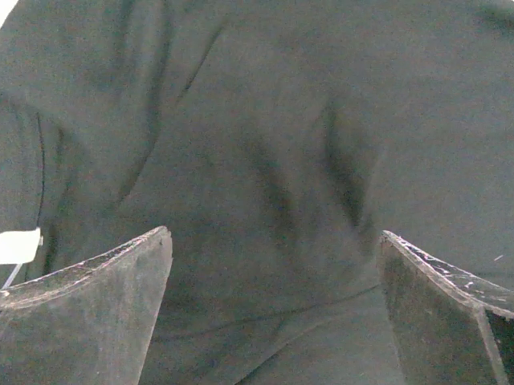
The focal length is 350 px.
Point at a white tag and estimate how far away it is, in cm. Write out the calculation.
Position in the image: (15, 245)
Endpoints: (13, 231), (17, 264)
Size in the image = √((17 - 13)² + (264 - 231)²) = 33 px
Real size ≈ 1.7 cm
Distance = focal length × real size / size in the image = 350 × 1.7 / 33 = 18.0 cm
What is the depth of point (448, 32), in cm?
25.0
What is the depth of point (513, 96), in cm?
28.2
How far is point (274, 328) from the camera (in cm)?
23.8
